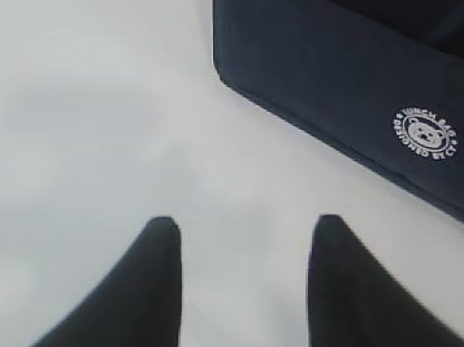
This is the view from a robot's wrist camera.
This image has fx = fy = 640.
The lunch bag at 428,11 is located 19.4 cm from the end effector's fingertips.
